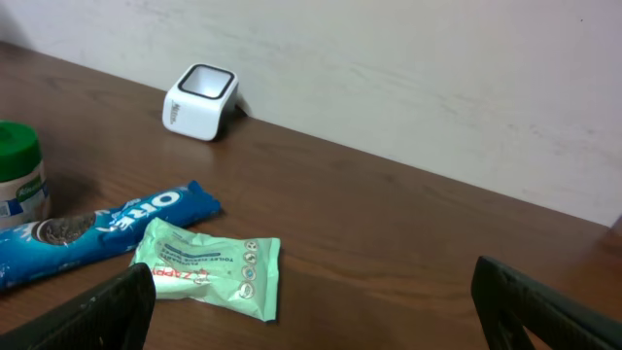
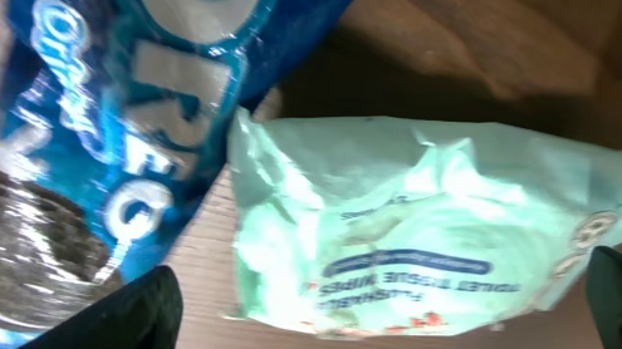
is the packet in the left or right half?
Right
